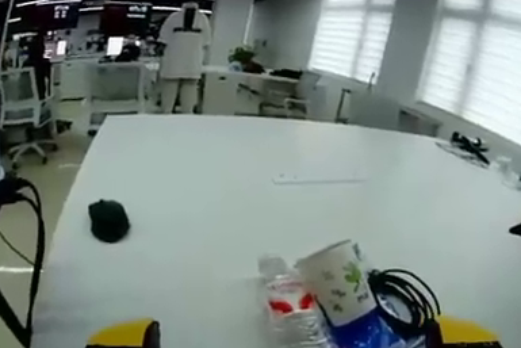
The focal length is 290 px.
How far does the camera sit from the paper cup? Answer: It's roughly 281 millimetres from the lens.
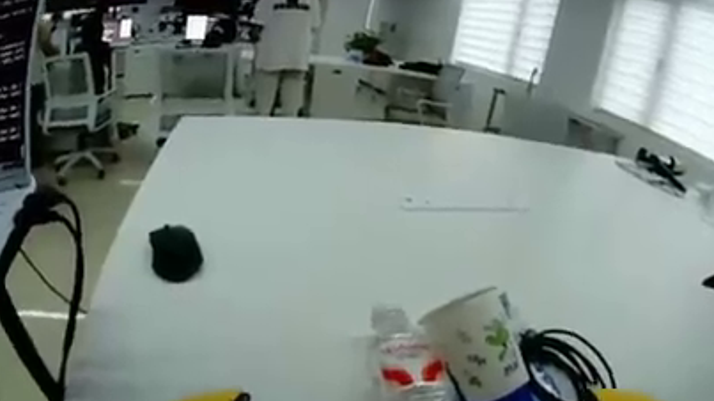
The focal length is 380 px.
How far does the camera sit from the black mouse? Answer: It's roughly 356 millimetres from the lens.
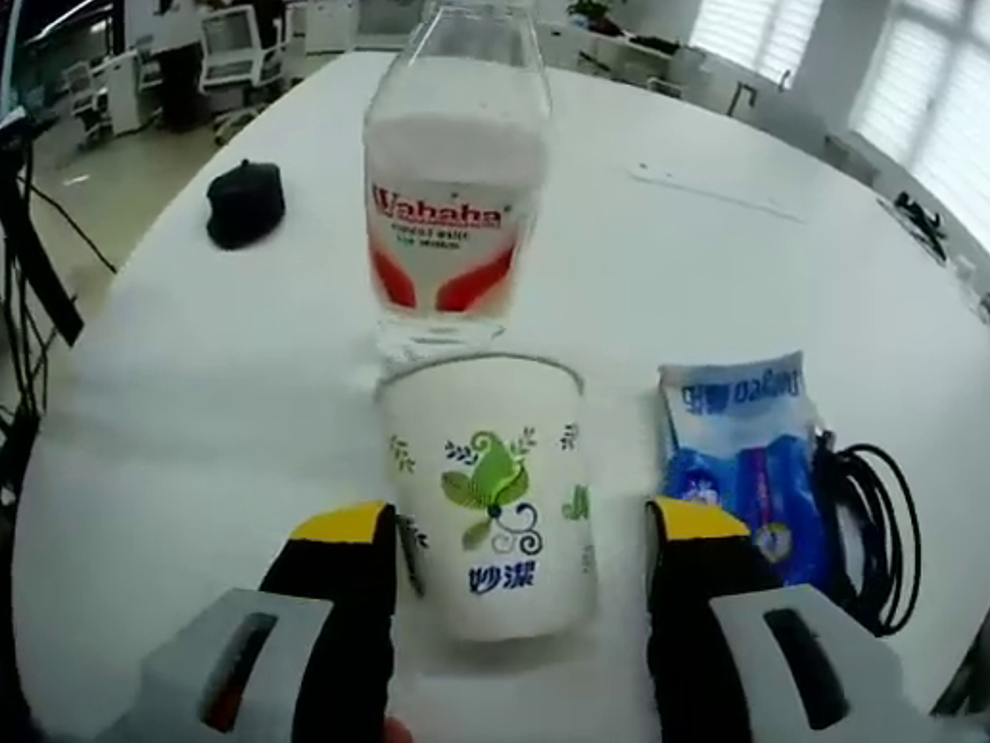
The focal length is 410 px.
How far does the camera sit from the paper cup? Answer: It's roughly 97 millimetres from the lens.
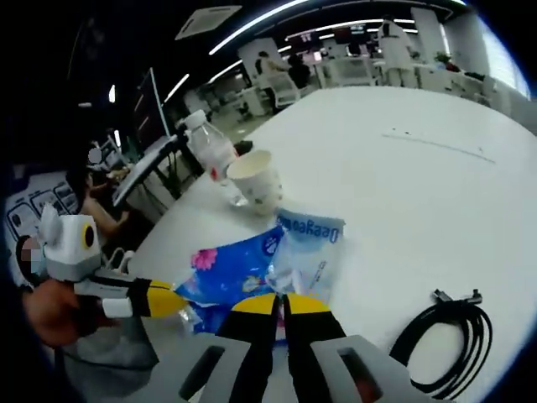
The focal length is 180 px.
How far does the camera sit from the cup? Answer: It's roughly 212 millimetres from the lens.
